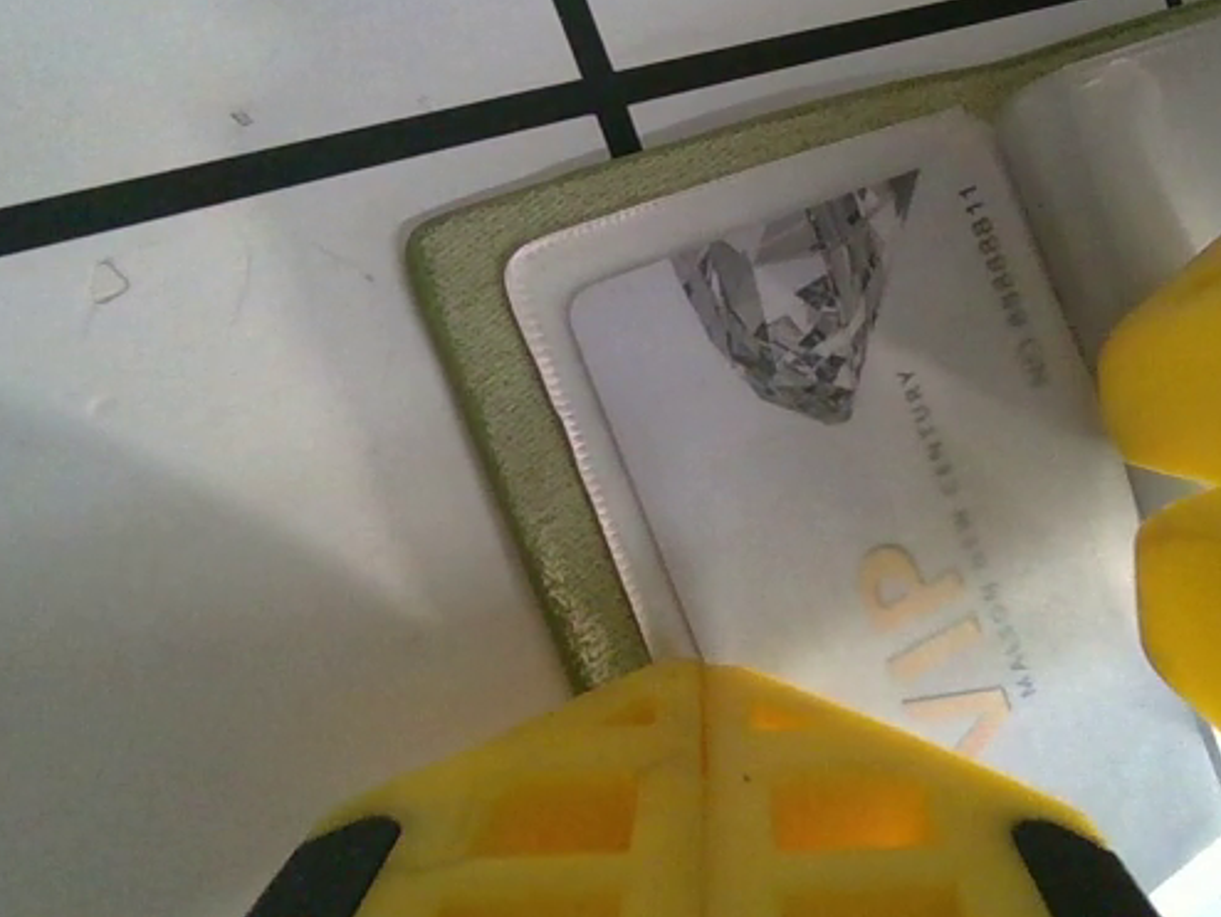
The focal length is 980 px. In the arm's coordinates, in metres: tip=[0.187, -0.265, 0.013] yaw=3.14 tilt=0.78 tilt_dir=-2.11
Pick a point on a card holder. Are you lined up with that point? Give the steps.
Card holder: pixel (495, 431)
Going straight down, the gripper lands at: (668, 709)
Offset right in the image: about -0.020 m
Offset up in the image: about 0.027 m
Image right, in the arm's axes = (cos(yaw), sin(yaw)) = (cos(3.14), sin(3.14)) = (-1.000, 0.002)
Image up, in the arm's axes = (-sin(yaw), cos(yaw)) = (-0.002, -1.000)
Move = offset right * image right + offset up * image up = -0.020 * (-1.000, 0.002) + 0.027 * (-0.002, -1.000) = (0.020, -0.027) m
Goal = tip + move = (0.187, -0.265) + (0.020, -0.027) = (0.207, -0.292) m
Distance to move = sqrt(0.020^2 + (-0.027)^2) = 0.034 m
Lined up (within 0.02 m)? 0.034 >= 0.02, so no
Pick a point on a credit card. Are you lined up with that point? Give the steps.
Credit card: pixel (881, 505)
Going straight down, the gripper lands at: (668, 709)
Offset right in the image: about 0.020 m
Offset up in the image: about 0.020 m
Image right, in the arm's axes = (cos(yaw), sin(yaw)) = (cos(3.14), sin(3.14)) = (-1.000, 0.002)
Image up, in the arm's axes = (-sin(yaw), cos(yaw)) = (-0.002, -1.000)
Move = offset right * image right + offset up * image up = 0.020 * (-1.000, 0.002) + 0.020 * (-0.002, -1.000) = (-0.020, -0.020) m
Goal = tip + move = (0.187, -0.265) + (-0.020, -0.020) = (0.167, -0.285) m
Distance to move = sqrt((-0.020)^2 + (-0.020)^2) = 0.028 m
Lined up (within 0.02 m)? 0.028 >= 0.02, so no
